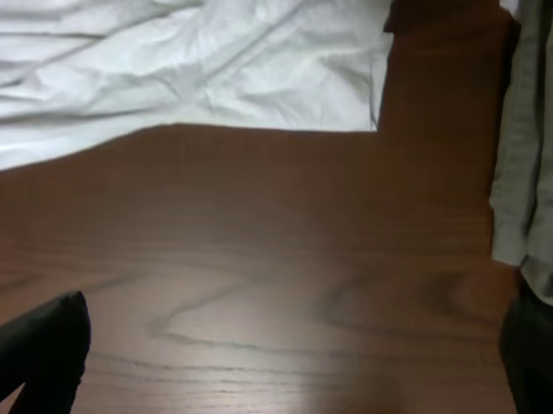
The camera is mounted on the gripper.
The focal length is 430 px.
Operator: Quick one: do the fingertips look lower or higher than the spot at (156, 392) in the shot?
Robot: The fingertips are higher in the shot.
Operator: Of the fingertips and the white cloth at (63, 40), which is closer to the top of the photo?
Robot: The white cloth at (63, 40) is nearer the top of the photo than the fingertips.
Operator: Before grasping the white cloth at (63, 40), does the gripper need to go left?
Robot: Yes.
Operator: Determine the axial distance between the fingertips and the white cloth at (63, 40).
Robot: Close to 295 mm.
